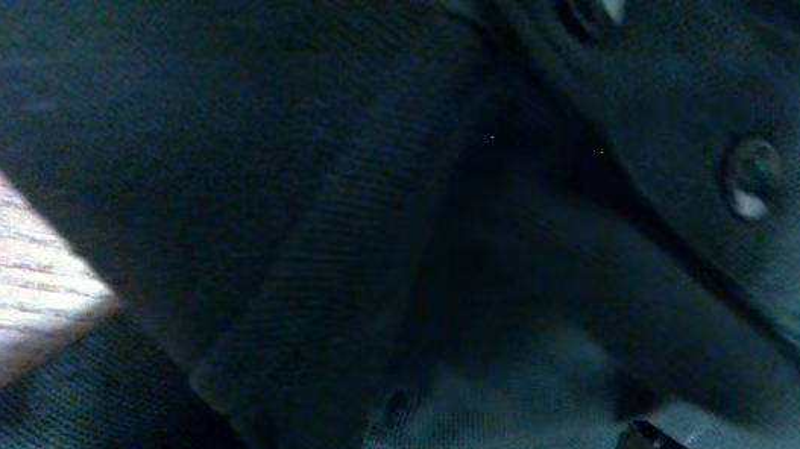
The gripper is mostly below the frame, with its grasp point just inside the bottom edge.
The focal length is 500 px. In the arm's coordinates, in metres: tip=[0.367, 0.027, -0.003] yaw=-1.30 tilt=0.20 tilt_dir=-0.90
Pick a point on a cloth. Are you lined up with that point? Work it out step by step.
Cloth: pixel (383, 194)
Spot straight below the gripper: (449, 421)
Error right in the image ≈ -0.011 m
Error up in the image ≈ 0.049 m
Image right, in the arm's axes = (cos(yaw), sin(yaw)) = (cos(-1.30), sin(-1.30)) = (0.267, -0.964)
Image up, in the arm's axes = (-sin(yaw), cos(yaw)) = (0.964, 0.267)
Move = error right × image right + error up × image up = -0.011 × (0.267, -0.964) + 0.049 × (0.964, 0.267) = (0.044, 0.024) m
Goal = tip + move = (0.367, 0.027) + (0.044, 0.024) = (0.411, 0.051) m
Distance to move = √(0.044² + 0.024²) = 0.050 m
Lined up (within 0.02 m)? 0.050 ≥ 0.02, so no
